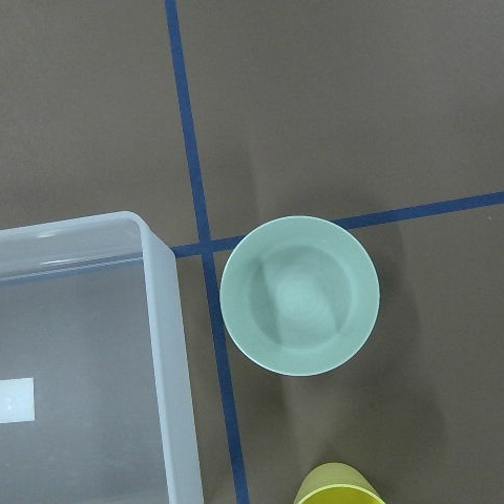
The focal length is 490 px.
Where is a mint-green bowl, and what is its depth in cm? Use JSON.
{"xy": [299, 294], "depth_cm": 40.8}
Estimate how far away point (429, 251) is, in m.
0.41
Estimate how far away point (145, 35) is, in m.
0.44
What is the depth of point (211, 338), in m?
0.41
